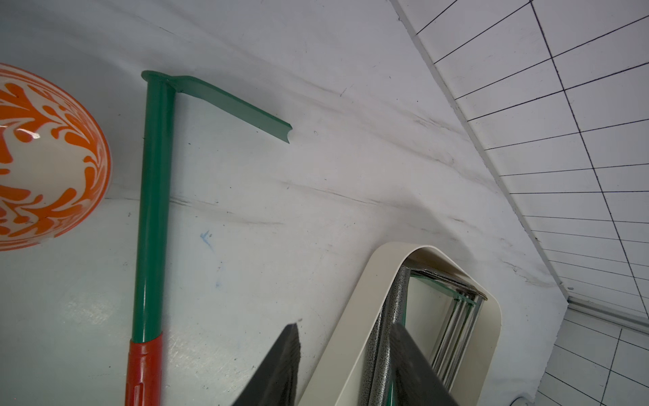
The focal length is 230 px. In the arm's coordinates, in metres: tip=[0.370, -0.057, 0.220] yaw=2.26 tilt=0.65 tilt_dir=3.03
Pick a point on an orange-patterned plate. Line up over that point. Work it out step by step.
Orange-patterned plate: pixel (68, 151)
Going straight down, the gripper lands at: (255, 244)
Offset right in the picture ≈ -0.148 m
Offset up in the picture ≈ 0.089 m
Picture right, in the arm's axes = (cos(yaw), sin(yaw)) = (cos(2.26), sin(2.26)) = (-0.636, 0.772)
Picture up, in the arm's axes = (-sin(yaw), cos(yaw)) = (-0.772, -0.636)
Move = offset right × picture right + offset up × picture up = -0.148 × (-0.636, 0.772) + 0.089 × (-0.772, -0.636) = (0.025, -0.171) m
Goal = tip + move = (0.370, -0.057) + (0.025, -0.171) = (0.395, -0.228) m
Distance to move = √(0.025² + (-0.171)²) = 0.173 m
Lined up before moving (within 0.02 m)? 0.173 ≥ 0.02, so no
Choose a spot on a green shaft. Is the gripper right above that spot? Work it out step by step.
Green shaft: pixel (161, 93)
Going straight down, the gripper lands at: (255, 244)
Offset right in the picture ≈ -0.083 m
Offset up in the picture ≈ 0.141 m
Picture right, in the arm's axes = (cos(yaw), sin(yaw)) = (cos(2.26), sin(2.26)) = (-0.636, 0.772)
Picture up, in the arm's axes = (-sin(yaw), cos(yaw)) = (-0.772, -0.636)
Move = offset right × picture right + offset up × picture up = -0.083 × (-0.636, 0.772) + 0.141 × (-0.772, -0.636) = (-0.056, -0.154) m
Goal = tip + move = (0.370, -0.057) + (-0.056, -0.154) = (0.314, -0.211) m
Distance to move = √((-0.056)² + (-0.154)²) = 0.164 m
Lined up (within 0.02 m)? 0.164 ≥ 0.02, so no
